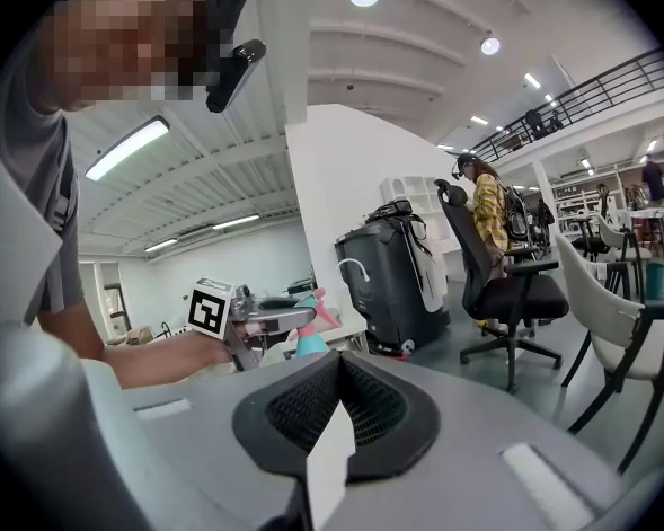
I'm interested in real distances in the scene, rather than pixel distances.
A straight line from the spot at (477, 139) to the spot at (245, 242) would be 9.30 m long.
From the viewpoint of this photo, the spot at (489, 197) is 0.88 m away.
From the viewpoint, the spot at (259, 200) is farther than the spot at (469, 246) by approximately 2.87 m.
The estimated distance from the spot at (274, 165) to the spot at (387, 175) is 1.92 m.
